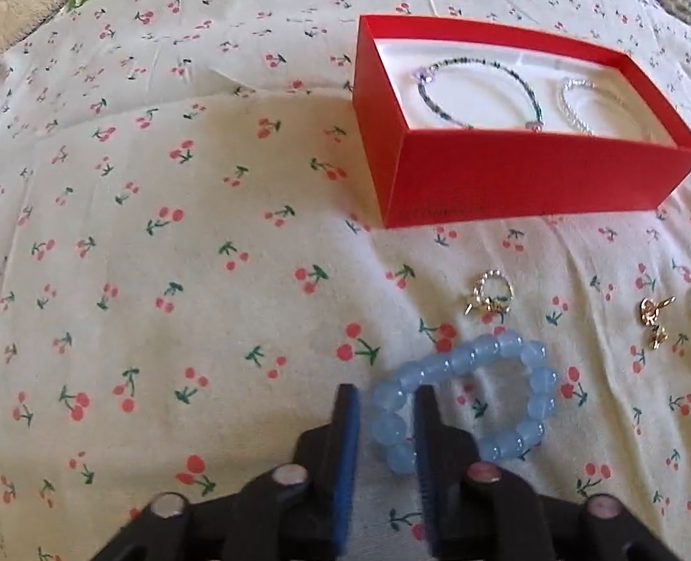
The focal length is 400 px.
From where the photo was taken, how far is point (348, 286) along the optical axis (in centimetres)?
15.4

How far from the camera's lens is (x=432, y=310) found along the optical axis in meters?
0.16

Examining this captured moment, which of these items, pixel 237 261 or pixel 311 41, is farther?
pixel 311 41

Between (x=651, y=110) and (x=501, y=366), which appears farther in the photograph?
(x=651, y=110)

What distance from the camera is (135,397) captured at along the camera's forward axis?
13.4cm

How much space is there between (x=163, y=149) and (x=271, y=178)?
0.07m

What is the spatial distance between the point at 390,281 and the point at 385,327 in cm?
2.0

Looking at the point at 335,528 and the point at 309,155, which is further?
the point at 309,155

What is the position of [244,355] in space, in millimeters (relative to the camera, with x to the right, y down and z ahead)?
(-37, 27, 141)

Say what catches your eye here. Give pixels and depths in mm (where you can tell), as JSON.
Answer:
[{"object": "red box", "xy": [531, 181], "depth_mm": 155}, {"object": "gold charm", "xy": [650, 319], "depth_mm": 155}, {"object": "blue bead bracelet", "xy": [466, 401]}, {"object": "silver ring charm", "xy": [491, 292]}, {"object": "multicoloured bracelet", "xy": [479, 90]}]

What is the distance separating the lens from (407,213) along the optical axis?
16.5 cm

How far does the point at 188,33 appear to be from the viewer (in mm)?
234

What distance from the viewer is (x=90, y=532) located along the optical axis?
0.11 meters

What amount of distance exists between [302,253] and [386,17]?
124 millimetres

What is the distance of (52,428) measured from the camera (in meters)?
0.13

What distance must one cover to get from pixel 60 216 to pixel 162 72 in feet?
0.34

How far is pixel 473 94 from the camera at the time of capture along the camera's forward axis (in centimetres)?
16.7

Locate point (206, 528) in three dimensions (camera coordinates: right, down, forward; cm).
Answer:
(-2.9, 4.9, 6.5)
